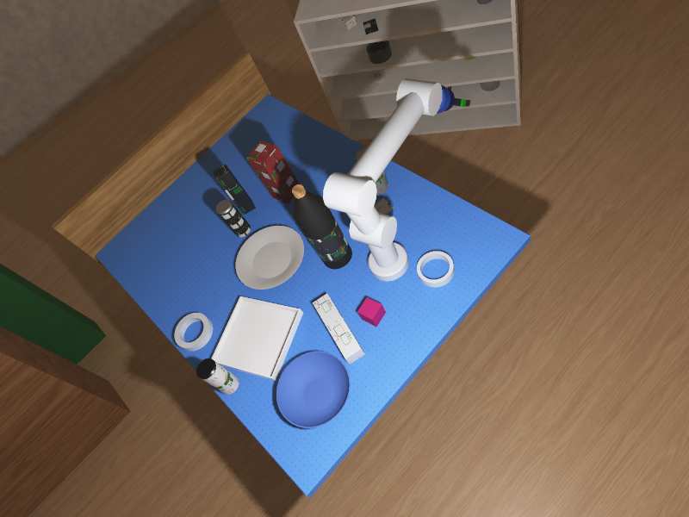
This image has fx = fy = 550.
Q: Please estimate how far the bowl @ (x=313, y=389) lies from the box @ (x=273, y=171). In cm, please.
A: 64
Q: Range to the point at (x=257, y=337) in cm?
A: 149
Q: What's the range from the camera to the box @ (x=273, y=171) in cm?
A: 160
